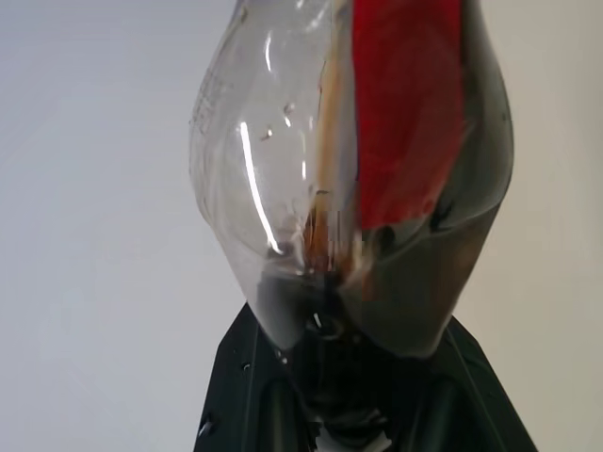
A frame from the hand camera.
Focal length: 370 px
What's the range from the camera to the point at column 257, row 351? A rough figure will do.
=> 7cm
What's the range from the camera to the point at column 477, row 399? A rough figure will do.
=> 6cm
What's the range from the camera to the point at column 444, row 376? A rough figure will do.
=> 7cm
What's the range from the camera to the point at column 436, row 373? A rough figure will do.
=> 7cm
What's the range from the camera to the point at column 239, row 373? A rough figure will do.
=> 6cm
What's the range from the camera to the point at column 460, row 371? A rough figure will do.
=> 7cm
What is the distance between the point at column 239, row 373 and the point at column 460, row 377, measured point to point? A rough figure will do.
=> 4cm
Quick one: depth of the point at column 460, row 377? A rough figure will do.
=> 7cm
